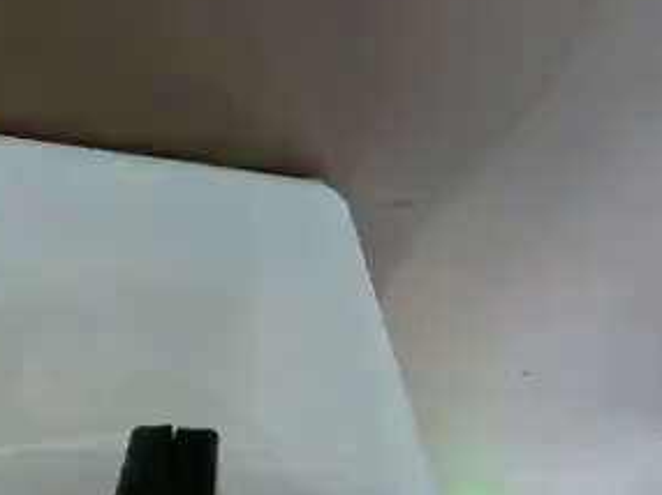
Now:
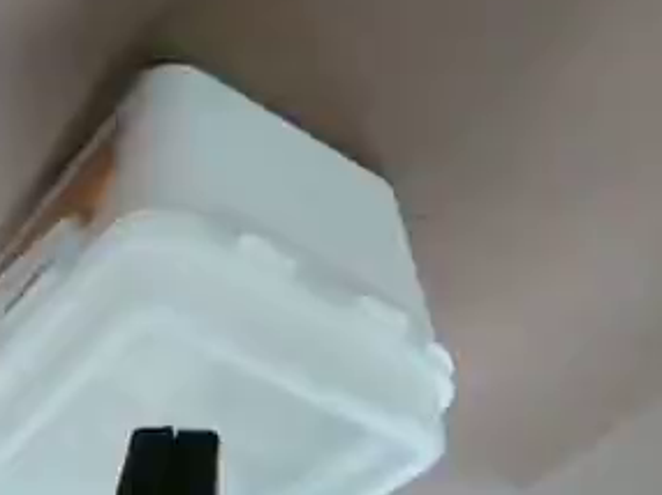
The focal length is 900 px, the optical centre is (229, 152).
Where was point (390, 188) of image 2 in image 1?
[333, 193]
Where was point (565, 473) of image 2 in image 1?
out of view
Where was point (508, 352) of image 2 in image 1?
[598, 315]
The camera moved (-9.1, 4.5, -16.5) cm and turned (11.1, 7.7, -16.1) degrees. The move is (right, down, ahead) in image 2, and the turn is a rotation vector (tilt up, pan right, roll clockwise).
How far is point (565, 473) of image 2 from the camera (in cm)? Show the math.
In image 1: out of view, so can't triangulate
Estimated depth ≈ 57.1 cm
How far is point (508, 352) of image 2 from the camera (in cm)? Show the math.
In image 1: (598, 315)
Lens distortion: small
With the camera's turn undone = (598, 315) rotated by (-11.1, -7.7, 16.1) degrees = (399, 575)
Shift in y = 575 - 352 = 223 px
Pixels from centre = 575 - 152 = 423 px
Depth = (focal length × move down - pixels from centre × move ahead) / shift = (900 × 4.5 - 423 × (-16.5)) / 223 = (4050 - (-6979.5)) / 223 = 11029.5 / 223 = 49.5 cm
